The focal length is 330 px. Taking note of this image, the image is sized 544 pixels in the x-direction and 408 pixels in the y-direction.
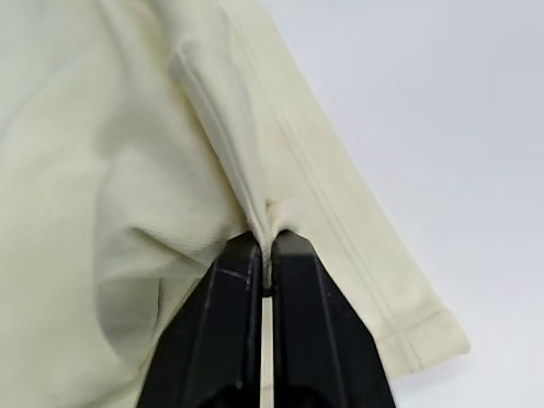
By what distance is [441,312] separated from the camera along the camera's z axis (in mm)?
120

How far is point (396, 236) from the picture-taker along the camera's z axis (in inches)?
5.15

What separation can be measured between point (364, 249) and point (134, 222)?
83 millimetres

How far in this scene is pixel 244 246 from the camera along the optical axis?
0.078 metres

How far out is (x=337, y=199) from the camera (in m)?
0.132

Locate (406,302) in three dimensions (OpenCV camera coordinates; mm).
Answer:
(49, 36, 122)

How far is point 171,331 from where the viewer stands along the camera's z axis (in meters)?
0.060

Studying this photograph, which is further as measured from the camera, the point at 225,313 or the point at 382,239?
the point at 382,239

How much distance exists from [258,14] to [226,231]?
0.421 ft

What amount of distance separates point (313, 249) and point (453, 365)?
0.080 meters

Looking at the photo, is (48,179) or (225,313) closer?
(225,313)

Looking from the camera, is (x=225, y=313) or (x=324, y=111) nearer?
(x=225, y=313)

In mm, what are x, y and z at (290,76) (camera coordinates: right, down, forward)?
(8, -58, 155)

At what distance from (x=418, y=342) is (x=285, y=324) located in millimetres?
80

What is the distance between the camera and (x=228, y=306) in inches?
2.46

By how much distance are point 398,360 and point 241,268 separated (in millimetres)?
79

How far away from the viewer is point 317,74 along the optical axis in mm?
159

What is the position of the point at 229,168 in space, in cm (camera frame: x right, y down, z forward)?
(-1.2, -1.0, 9.5)

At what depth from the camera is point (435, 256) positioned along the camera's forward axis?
12.7 cm

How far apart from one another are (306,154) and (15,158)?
0.120 meters

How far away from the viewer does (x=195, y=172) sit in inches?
4.04
